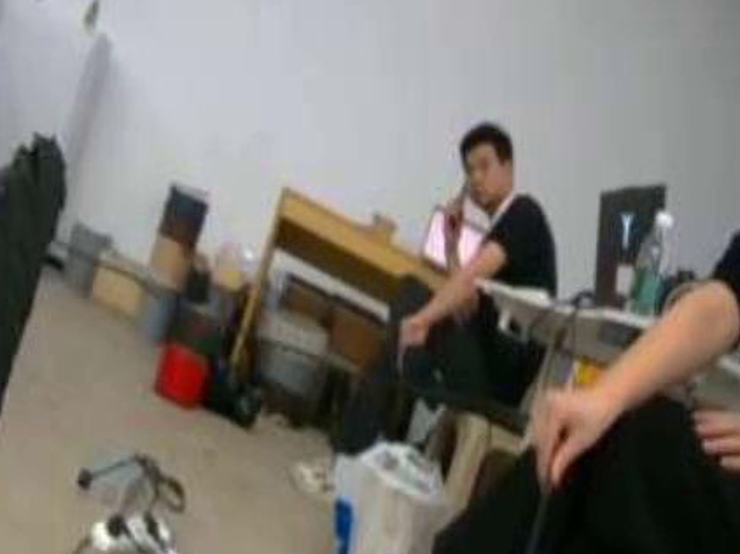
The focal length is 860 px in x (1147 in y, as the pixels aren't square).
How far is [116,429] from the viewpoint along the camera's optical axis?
2661 millimetres

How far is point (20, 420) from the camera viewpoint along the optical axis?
229.5 centimetres

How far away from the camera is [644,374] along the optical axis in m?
1.124

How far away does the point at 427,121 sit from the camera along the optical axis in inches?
193.96

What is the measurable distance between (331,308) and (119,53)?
1624 millimetres

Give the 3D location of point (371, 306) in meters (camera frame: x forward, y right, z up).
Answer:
(4.672, 0.005, -0.113)

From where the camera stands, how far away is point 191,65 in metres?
4.761

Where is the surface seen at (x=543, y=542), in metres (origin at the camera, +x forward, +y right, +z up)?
(1.100, 0.216, -0.247)

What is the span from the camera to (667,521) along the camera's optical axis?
108.6 cm

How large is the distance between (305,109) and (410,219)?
2.514 ft

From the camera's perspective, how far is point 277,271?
4.551 metres

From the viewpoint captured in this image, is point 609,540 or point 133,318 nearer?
point 609,540

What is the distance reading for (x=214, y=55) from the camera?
4.772 metres

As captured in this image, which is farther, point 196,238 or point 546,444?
point 196,238

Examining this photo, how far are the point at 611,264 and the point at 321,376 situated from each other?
2377mm

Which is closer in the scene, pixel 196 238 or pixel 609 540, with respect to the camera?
pixel 609 540

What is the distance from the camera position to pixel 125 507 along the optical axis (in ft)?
6.928

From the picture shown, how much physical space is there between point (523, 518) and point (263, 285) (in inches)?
121.88

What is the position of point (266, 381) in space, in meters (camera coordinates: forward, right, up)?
(4.020, -0.486, -0.361)

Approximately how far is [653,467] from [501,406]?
1974 millimetres

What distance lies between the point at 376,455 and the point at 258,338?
1.778 meters
